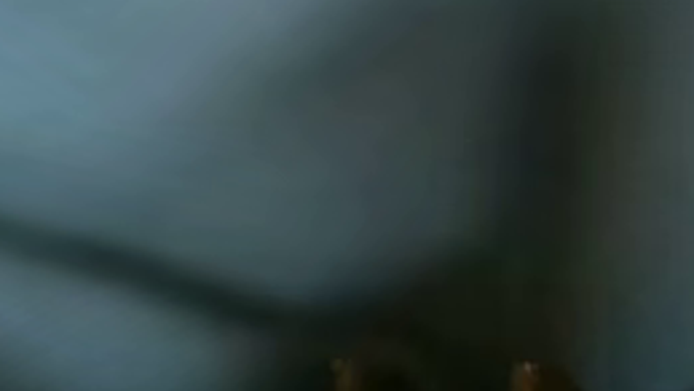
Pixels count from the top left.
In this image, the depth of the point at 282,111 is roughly 11 centimetres.
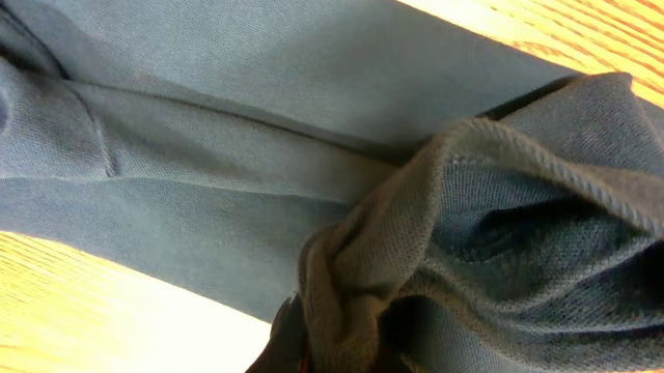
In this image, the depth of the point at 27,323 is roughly 21 centimetres.
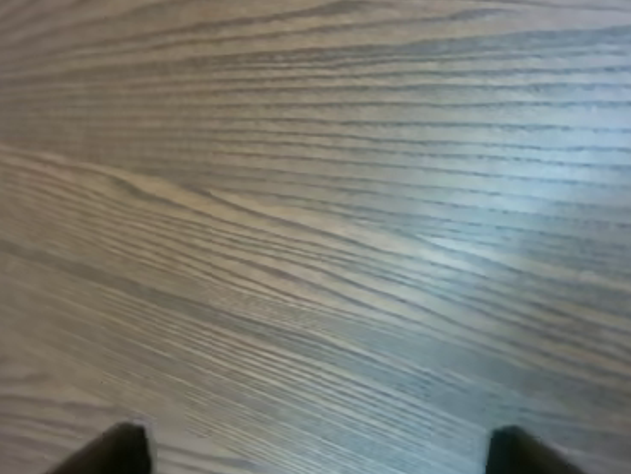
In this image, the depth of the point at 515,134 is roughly 28 centimetres.
